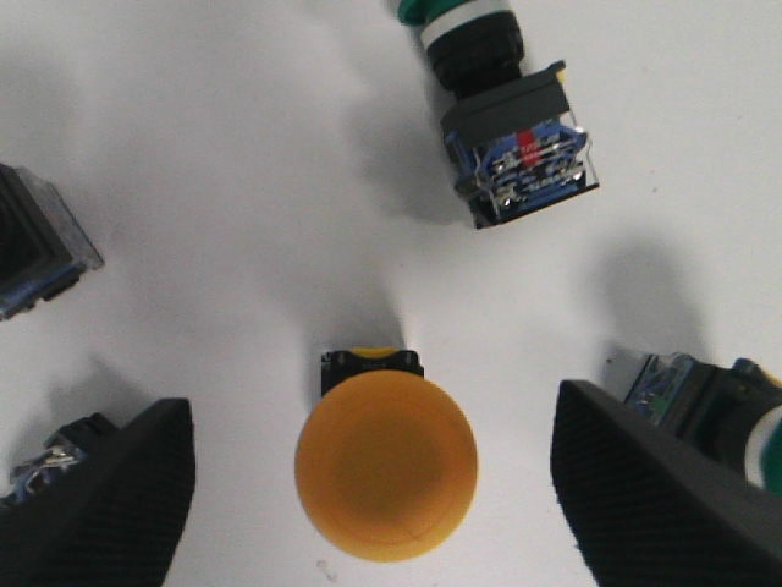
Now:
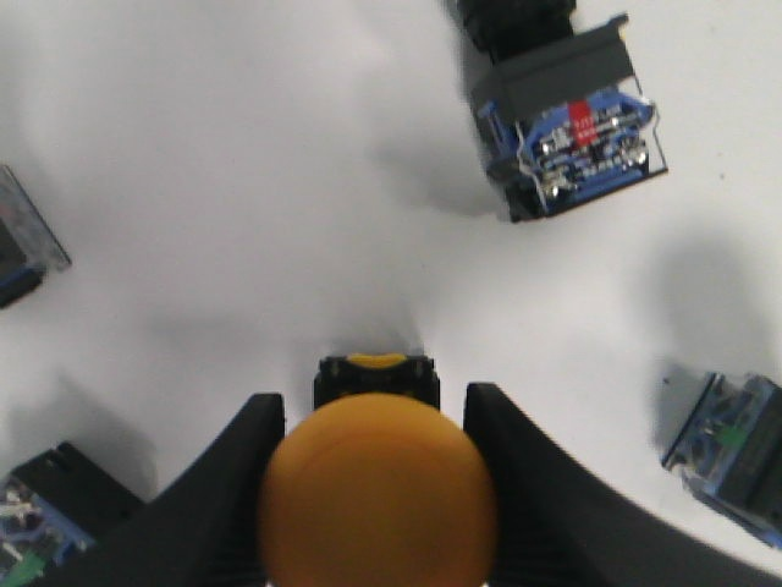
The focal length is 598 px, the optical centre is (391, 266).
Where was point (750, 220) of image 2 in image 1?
[678, 228]
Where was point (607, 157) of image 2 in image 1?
[549, 175]
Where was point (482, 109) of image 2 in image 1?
[447, 136]
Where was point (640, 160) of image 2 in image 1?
[576, 177]
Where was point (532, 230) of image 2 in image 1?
[490, 235]
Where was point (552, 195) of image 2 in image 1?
[505, 205]
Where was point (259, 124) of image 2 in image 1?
[263, 147]
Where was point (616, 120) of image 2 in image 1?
[556, 145]
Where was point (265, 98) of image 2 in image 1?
[268, 125]
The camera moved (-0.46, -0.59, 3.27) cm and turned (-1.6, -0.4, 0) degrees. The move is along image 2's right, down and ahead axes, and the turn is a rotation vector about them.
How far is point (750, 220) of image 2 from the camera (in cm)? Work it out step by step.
Match in image 1: (678, 228)
Lens distortion: small
Corrected for the turn = (678, 228) rotated by (1.6, 0.4, 0) degrees = (684, 211)
Parallax in x = 684 - 750 = -66 px
Pixels from centre = 684 - 391 = 293 px
Depth = (focal length * move right - pixels from centre * move ahead) / parallax = (598 * (-0.46) - 293 * 3.27) / (-66) = (-275.08 - 958.11) / (-66) = -1233.19 / (-66) = 18.7 cm
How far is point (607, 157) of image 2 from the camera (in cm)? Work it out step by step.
Match in image 1: (549, 175)
Lens distortion: small
Corrected for the turn = (549, 175) rotated by (1.6, 0.4, 0) degrees = (554, 158)
Parallax in x = 554 - 607 = -53 px
Pixels from centre = 554 - 391 = 163 px
Depth = (focal length * move right - pixels from centre * move ahead) / parallax = (598 * (-0.46) - 163 * 3.27) / (-53) = (-275.08 - 533.01) / (-53) = -808.09 / (-53) = 15.2 cm
